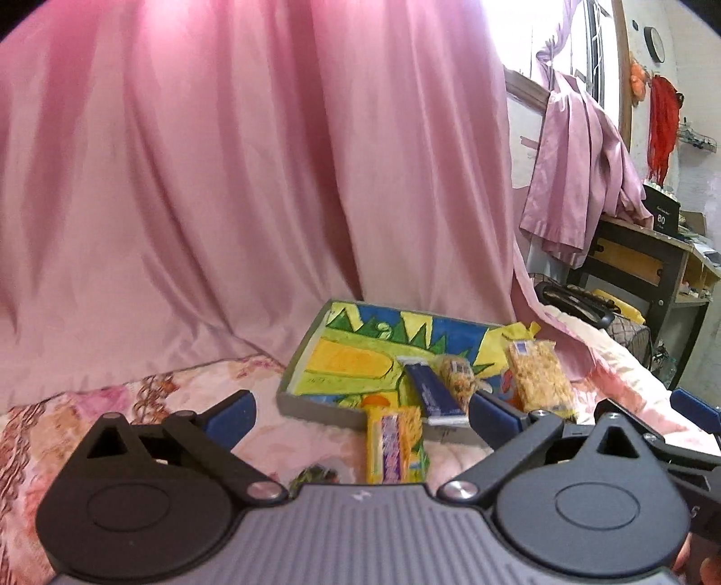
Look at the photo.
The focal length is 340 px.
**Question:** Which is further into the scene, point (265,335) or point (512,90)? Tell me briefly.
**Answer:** Point (512,90).

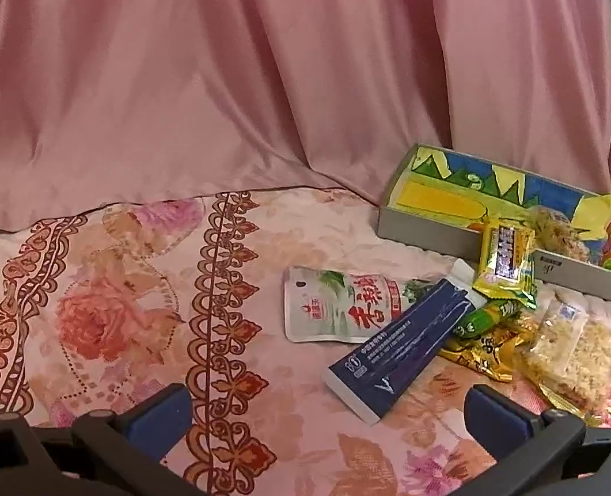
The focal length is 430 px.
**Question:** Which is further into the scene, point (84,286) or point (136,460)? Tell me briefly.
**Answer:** Point (84,286).

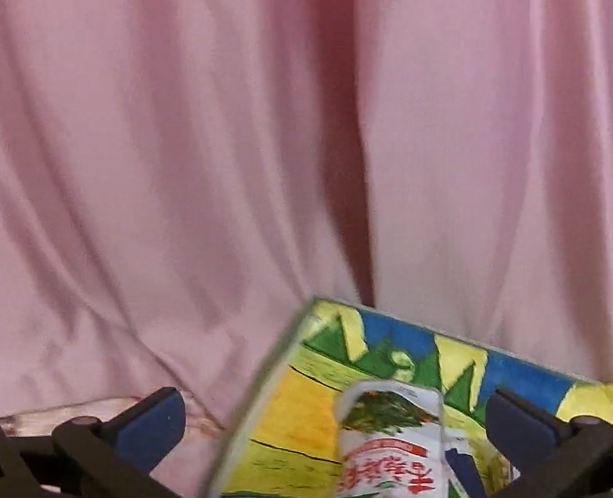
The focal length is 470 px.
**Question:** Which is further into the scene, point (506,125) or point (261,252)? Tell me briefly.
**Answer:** Point (261,252).

